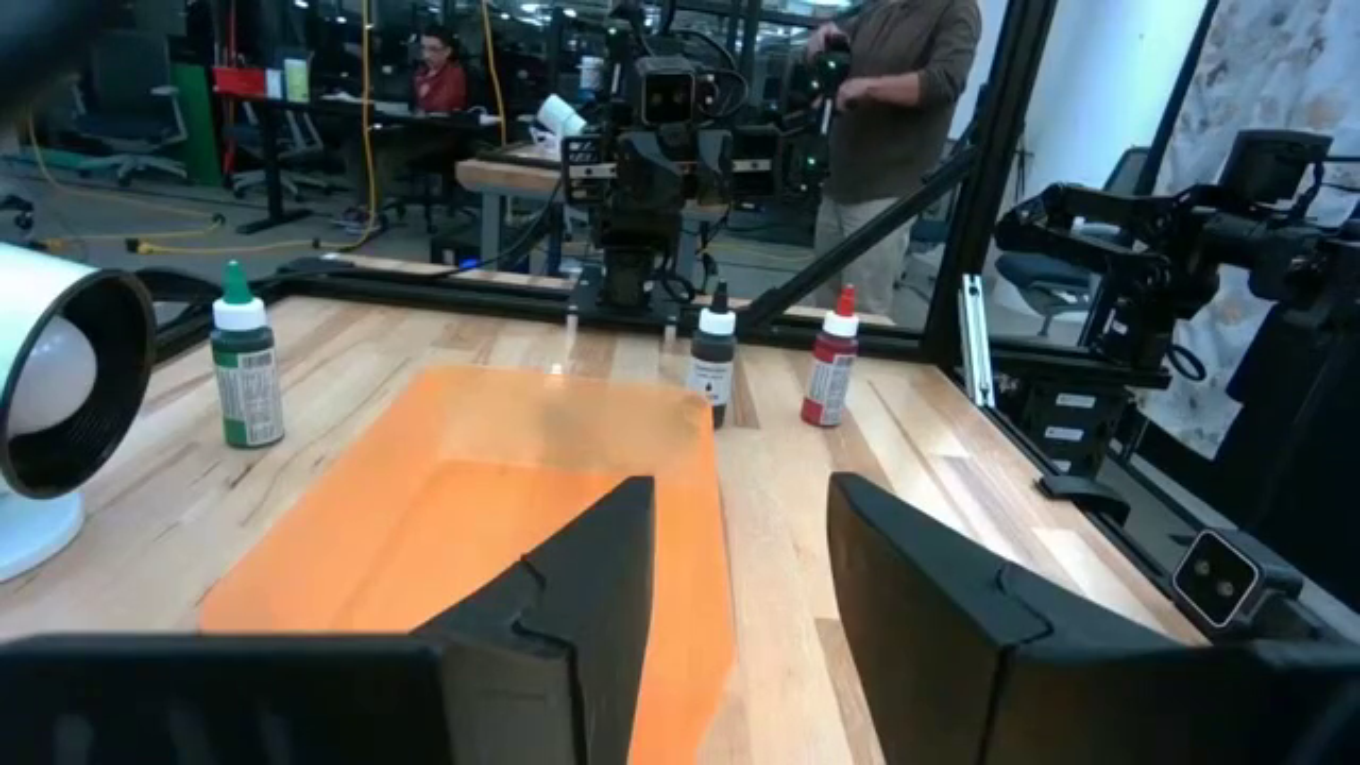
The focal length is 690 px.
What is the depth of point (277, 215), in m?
3.91
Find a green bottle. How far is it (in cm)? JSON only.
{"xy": [243, 336], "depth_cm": 44.0}
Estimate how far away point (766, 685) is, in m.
0.34
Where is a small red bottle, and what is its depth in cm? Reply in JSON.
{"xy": [838, 347], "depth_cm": 58.7}
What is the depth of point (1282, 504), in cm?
201.2
